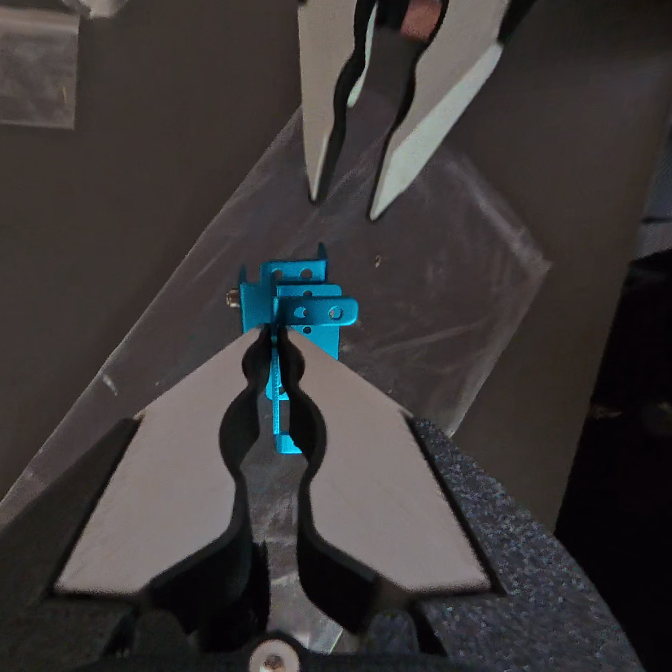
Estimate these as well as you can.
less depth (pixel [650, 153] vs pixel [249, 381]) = pixel [249, 381]
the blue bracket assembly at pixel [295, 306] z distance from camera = 6.0 in
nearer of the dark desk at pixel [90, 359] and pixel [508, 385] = the dark desk at pixel [90, 359]
